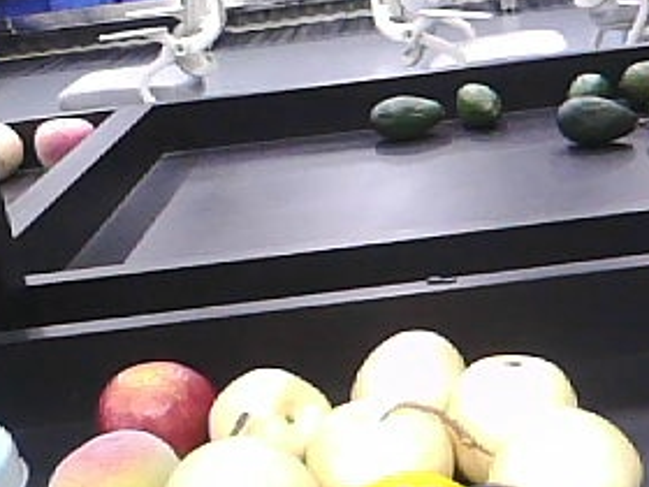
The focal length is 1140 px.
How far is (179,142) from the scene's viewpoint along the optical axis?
5.387 feet

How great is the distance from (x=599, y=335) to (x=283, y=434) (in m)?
0.263

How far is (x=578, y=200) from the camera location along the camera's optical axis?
3.841 feet

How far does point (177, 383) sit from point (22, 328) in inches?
9.40

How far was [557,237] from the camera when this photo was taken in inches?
35.57

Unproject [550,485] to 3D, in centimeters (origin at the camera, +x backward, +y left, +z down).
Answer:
(-56.0, -11.2, 12.1)

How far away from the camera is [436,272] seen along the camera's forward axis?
3.017ft

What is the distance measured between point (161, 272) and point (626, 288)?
0.371 m

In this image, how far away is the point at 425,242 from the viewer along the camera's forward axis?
914 mm

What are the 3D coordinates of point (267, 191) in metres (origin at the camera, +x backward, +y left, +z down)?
(-1.384, 0.067, -0.062)

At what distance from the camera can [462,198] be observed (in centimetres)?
123.9

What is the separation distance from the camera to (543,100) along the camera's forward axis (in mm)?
1577

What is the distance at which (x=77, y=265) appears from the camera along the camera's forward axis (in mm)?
1170

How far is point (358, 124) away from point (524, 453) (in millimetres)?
1076

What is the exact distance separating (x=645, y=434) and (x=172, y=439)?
296mm

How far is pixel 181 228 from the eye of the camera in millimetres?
1276

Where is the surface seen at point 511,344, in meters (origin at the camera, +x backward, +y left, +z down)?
(-0.819, -0.134, 0.073)

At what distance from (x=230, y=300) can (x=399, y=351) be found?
0.826 feet
